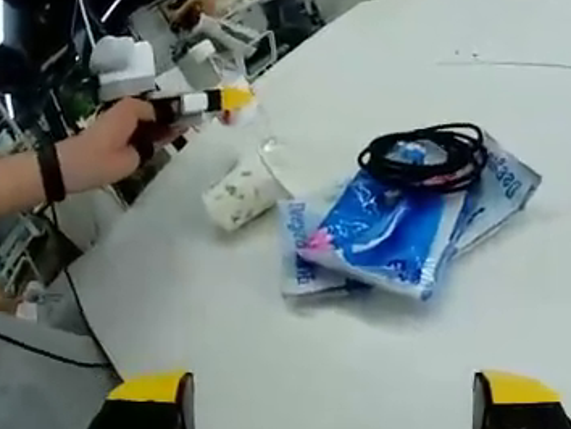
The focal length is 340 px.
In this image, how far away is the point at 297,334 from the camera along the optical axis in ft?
0.798

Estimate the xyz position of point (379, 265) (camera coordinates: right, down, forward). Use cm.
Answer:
(6.2, 3.3, 21.7)

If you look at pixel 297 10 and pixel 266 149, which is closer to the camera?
pixel 266 149

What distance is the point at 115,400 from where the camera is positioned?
79 millimetres

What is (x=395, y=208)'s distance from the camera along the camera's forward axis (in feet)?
0.791

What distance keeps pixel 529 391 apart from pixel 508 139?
27.4 cm

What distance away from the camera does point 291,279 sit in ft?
0.850

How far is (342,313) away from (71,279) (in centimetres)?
53.6

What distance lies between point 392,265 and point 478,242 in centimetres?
6.8

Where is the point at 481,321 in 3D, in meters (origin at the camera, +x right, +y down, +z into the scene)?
(0.121, 0.068, 0.180)

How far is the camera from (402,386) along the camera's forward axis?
7.06 inches

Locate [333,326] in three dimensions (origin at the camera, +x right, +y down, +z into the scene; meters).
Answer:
(0.033, 0.081, 0.234)

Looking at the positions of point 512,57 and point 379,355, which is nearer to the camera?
point 379,355

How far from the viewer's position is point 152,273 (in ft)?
1.321

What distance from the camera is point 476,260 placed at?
0.692 ft

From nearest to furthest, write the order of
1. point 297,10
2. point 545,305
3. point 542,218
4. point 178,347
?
1. point 545,305
2. point 542,218
3. point 178,347
4. point 297,10

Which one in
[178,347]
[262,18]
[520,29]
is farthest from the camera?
[262,18]

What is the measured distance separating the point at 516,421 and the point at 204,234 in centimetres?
37.6

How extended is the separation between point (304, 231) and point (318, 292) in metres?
0.063

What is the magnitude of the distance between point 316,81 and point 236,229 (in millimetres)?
348

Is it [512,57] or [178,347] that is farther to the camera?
[512,57]

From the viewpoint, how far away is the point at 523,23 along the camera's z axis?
428 mm

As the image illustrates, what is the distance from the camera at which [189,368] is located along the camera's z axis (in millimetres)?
269
